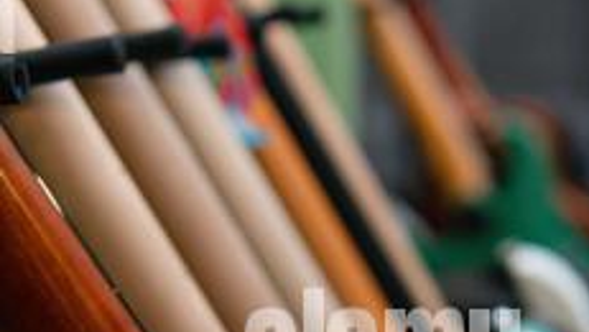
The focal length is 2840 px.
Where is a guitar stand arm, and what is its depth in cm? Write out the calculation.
Location: (284, 19)
Opposite edges: (246, 24), (325, 11)
Span in the image = √((325 - 246)² + (24 - 11)²) = 80 px
Real span ≈ 8.4 cm
Depth = focal length × real span / span in the image = 2840 × 8.4 / 80 = 298.2 cm
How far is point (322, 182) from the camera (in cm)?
315.6
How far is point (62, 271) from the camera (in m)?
2.077
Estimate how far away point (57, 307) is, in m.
2.077
